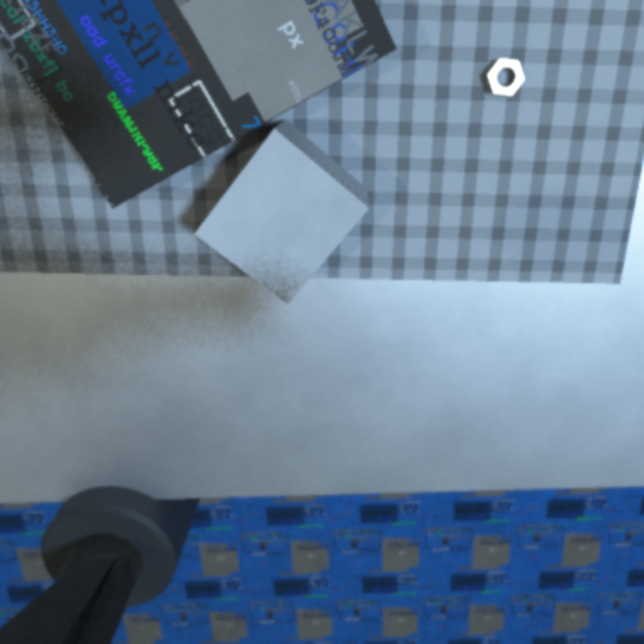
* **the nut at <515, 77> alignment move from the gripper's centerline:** 3.2 inches right, 3.2 inches up
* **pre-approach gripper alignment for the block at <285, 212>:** 1.3 inches left, 0.8 inches up
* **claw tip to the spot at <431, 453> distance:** 12.2 inches
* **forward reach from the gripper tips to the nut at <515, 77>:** 9.9 inches
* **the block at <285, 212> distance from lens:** 11.7 inches
